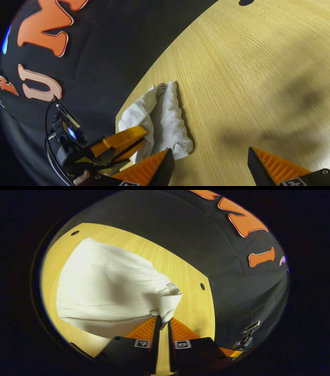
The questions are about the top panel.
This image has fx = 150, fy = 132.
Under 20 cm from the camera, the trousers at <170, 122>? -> No
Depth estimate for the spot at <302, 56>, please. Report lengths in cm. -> 14.2 cm
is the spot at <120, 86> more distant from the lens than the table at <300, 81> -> Yes
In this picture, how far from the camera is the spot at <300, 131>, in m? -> 0.124 m
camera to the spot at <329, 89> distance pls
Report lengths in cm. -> 9.7 cm
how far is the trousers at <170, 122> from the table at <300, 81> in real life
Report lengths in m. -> 0.278 m
